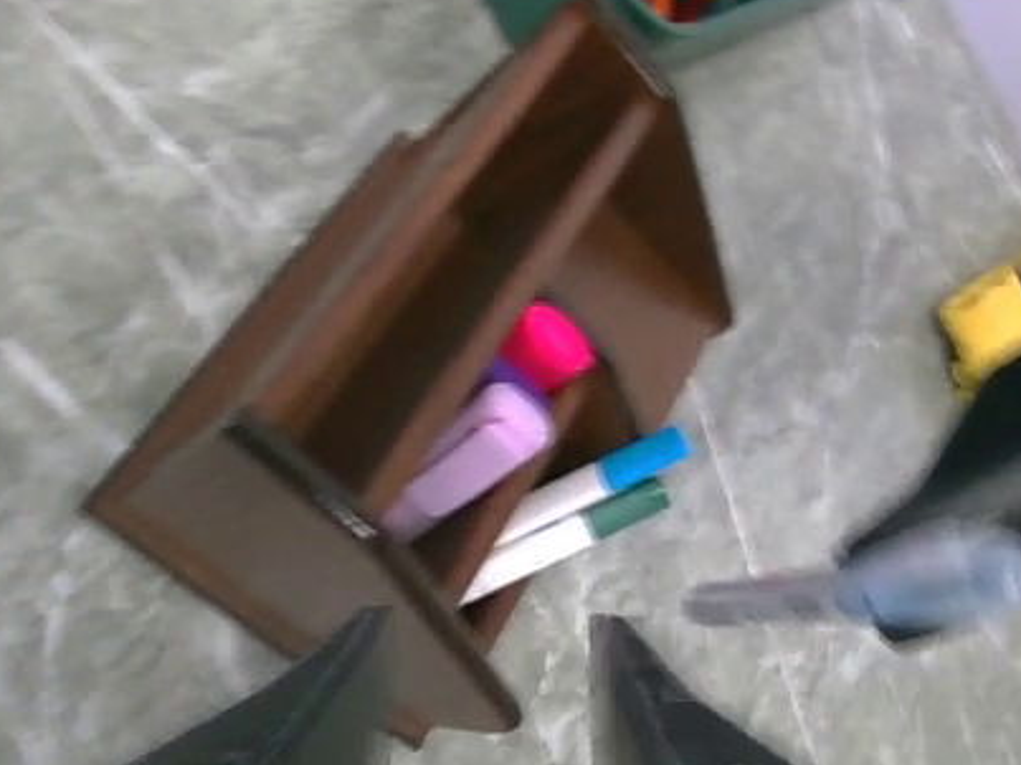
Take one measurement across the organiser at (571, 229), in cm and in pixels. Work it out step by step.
Real span ~ 21.8 cm
Opposite edges: (272, 645), (687, 147)
Span in pixels = sqrt((687 - 272)**2 + (645 - 147)**2) = 648 px
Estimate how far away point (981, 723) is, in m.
0.588
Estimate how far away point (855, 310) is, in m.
0.573
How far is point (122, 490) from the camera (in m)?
0.309
